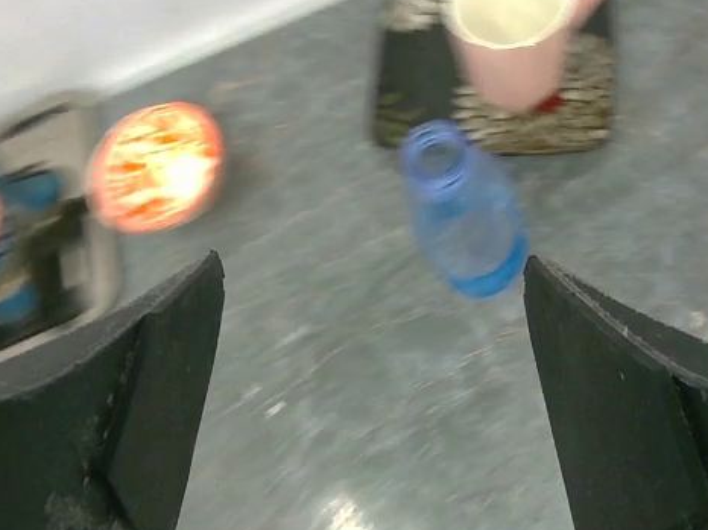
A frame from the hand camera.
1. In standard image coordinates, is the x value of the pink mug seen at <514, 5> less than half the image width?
No
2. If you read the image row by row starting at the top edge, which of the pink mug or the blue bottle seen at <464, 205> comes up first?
The pink mug
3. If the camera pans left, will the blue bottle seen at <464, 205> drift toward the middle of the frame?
No
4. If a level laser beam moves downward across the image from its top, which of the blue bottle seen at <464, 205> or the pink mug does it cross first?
The pink mug
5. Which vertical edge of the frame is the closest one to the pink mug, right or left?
Right
